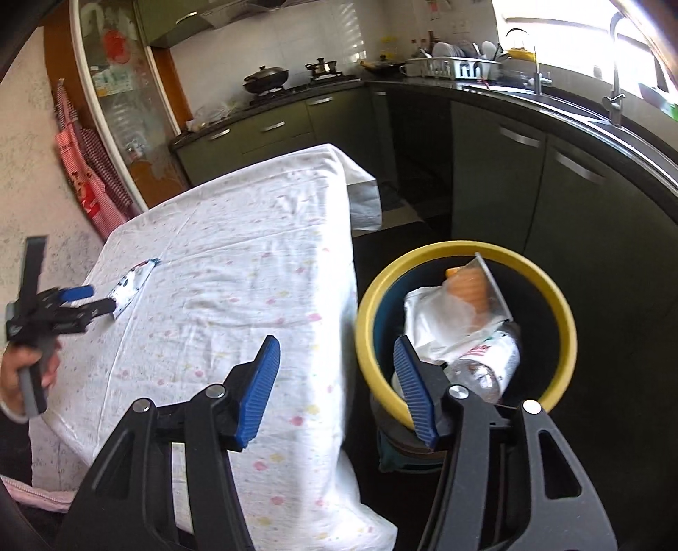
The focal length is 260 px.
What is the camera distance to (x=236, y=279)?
268 millimetres

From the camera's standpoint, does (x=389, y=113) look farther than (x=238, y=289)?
Yes

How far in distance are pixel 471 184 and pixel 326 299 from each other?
74.3cm

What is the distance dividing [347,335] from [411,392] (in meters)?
0.144

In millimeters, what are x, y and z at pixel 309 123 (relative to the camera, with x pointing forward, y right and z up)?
(1360, -155, 929)

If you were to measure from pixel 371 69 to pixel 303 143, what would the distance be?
688 mm

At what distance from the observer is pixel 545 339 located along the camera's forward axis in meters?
0.212

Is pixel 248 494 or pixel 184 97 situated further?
pixel 184 97

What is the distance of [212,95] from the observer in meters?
1.450

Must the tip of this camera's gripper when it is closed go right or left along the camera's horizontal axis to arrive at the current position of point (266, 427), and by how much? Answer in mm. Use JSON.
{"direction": "left", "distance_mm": 48}

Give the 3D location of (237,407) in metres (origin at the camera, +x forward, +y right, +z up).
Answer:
(0.071, -0.031, -0.040)

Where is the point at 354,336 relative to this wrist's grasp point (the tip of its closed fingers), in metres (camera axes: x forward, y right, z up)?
(0.115, 0.017, -0.018)

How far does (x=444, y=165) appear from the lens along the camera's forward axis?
33.75 inches

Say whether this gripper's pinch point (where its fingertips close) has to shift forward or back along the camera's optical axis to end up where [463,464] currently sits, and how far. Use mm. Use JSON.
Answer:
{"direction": "back", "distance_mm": 83}

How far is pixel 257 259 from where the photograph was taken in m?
0.285

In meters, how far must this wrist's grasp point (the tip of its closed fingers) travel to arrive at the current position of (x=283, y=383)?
0.071

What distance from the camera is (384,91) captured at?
107.1 cm

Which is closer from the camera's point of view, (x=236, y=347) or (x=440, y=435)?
(x=440, y=435)

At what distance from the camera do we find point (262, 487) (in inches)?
4.83

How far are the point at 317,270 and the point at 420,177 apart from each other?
41.72 inches

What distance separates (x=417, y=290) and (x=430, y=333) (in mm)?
70

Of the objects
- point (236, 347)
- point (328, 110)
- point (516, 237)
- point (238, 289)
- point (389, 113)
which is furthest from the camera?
point (328, 110)

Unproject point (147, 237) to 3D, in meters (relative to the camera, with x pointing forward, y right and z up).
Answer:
(0.435, -0.389, 0.085)

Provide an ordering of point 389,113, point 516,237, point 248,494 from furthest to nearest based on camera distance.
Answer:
point 389,113 > point 516,237 > point 248,494

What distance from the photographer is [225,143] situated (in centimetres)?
134.5

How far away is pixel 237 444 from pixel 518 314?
32.8 cm

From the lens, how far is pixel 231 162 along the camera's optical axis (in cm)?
143.5
